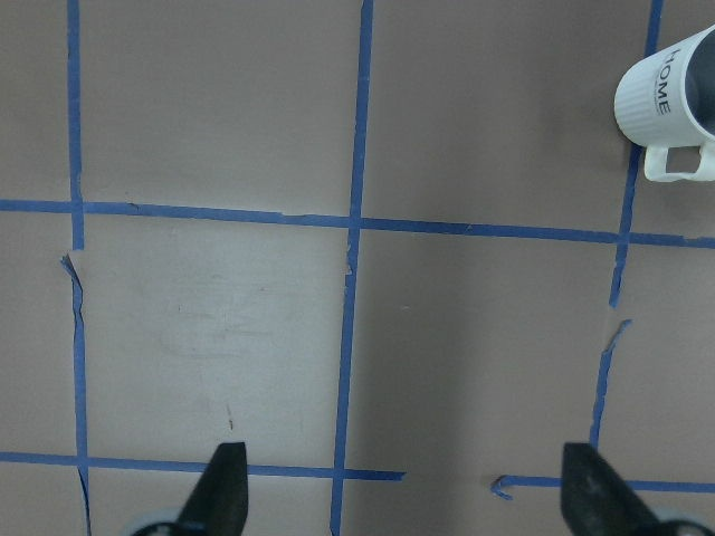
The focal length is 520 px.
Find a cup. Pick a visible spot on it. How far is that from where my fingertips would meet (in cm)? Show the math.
Where the fingertips would meet: at (400, 455), depth ≈ 16.0 cm
Cup: at (664, 105), depth ≈ 37.2 cm
Forward = object depth − fingertip depth = 37.2 − 16.0 = 21.2 cm
Right of the fingertips ≈ 20.6 cm
Down from the fingertips ≈ -17.6 cm
Total distance = √(forward² + right² + down²) = √(21.2² + 20.6² + (-17.6)²) = 34.4 cm
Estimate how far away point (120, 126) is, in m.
0.438
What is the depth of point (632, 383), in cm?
48.5
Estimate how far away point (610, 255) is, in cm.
46.5
